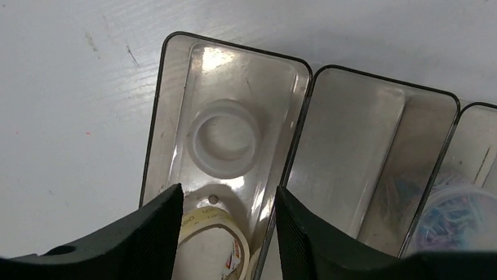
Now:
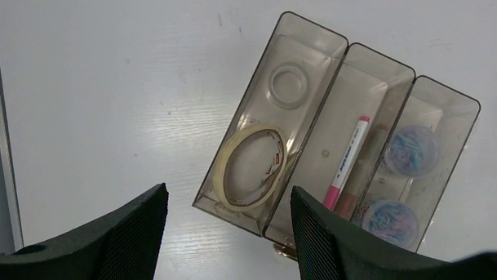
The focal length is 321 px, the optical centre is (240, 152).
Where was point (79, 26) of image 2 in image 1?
out of view
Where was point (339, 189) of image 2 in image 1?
hidden
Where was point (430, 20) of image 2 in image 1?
out of view
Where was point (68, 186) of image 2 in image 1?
out of view
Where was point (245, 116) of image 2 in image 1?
hidden
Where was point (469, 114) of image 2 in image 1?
out of view
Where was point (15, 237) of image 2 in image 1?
out of view
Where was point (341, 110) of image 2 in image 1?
[328, 152]
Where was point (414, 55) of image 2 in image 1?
[456, 25]
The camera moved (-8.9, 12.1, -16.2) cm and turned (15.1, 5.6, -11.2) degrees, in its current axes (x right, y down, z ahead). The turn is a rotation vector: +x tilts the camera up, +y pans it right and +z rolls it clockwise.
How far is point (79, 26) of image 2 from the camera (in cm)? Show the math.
Match in image 1: out of view, so can't triangulate
Depth ≈ 38.6 cm
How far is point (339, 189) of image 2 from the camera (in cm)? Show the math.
Match in image 1: hidden, so can't triangulate
Depth ≈ 38.7 cm
